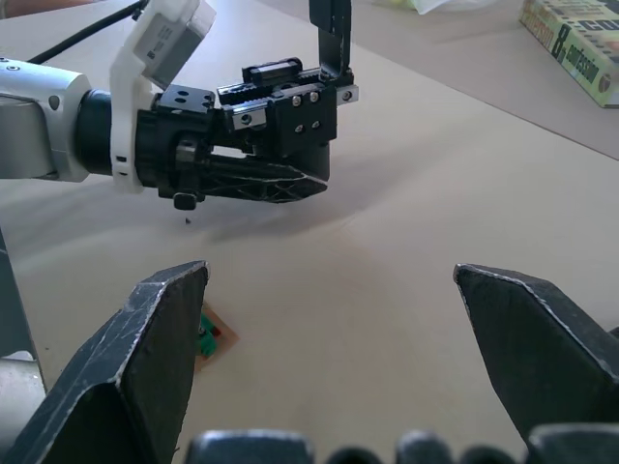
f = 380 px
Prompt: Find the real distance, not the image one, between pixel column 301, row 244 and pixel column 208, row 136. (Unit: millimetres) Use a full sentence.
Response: The actual distance between pixel column 301, row 244 and pixel column 208, row 136 is close to 81 mm.

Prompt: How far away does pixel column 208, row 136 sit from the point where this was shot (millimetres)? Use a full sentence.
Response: The camera is separated from pixel column 208, row 136 by 202 mm.

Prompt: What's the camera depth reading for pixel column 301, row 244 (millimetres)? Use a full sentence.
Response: The camera is separated from pixel column 301, row 244 by 231 mm.

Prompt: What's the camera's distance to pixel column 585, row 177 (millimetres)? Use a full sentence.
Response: The distance from the camera to pixel column 585, row 177 is 268 mm.

